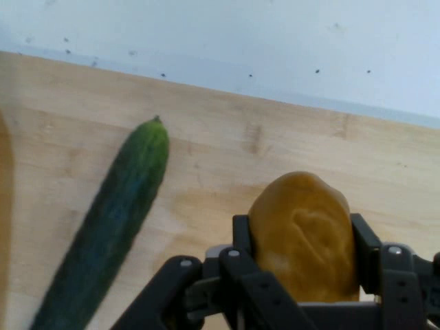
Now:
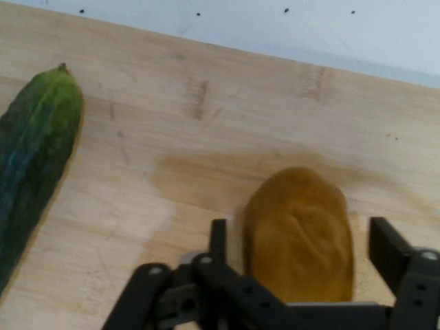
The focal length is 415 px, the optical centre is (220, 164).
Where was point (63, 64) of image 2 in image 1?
[157, 116]
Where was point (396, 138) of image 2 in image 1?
[405, 166]
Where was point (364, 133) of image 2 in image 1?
[380, 163]
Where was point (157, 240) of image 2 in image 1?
[225, 244]
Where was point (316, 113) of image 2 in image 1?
[343, 148]
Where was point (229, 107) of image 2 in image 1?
[278, 144]
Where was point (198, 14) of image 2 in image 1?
[250, 75]
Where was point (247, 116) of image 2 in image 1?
[291, 151]
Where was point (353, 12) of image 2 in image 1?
[368, 72]
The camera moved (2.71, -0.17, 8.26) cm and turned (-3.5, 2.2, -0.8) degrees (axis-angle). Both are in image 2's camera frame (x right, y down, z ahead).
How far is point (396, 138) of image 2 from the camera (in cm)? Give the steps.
In image 1: (405, 166)
Lens distortion: small
With the camera's turn undone = (405, 166) rotated by (3.5, -2.2, 0.8) degrees = (387, 143)
Parallax in x = 387 - 396 = -9 px, too small to triangulate
Estimated depth ≈ 23.1 cm
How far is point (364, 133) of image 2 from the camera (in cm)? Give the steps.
In image 1: (380, 163)
Lens distortion: small
With the camera's turn undone = (380, 163) rotated by (3.5, -2.2, 0.8) degrees = (362, 140)
Parallax in y = 140 - 133 = 7 px, too small to triangulate
Estimated depth ≈ 23.3 cm
